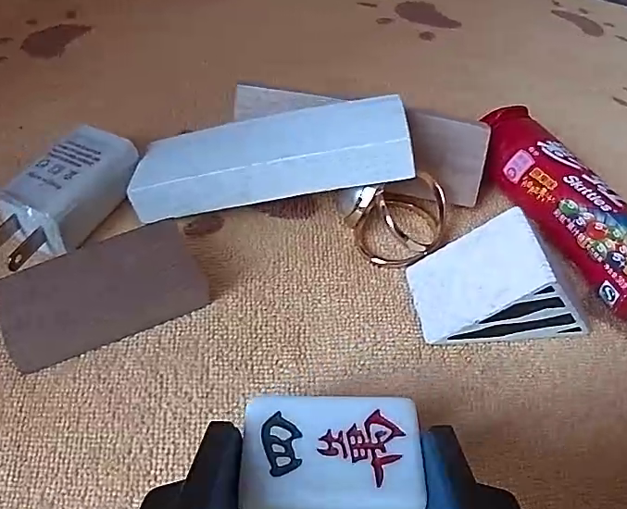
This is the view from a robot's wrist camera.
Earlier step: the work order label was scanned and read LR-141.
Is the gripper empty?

No, it's holding a tile.

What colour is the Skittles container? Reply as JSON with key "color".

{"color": "red"}

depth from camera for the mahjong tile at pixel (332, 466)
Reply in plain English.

I'd say 110mm.

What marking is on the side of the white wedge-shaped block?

Black stripes

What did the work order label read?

The work order label read LR-141.

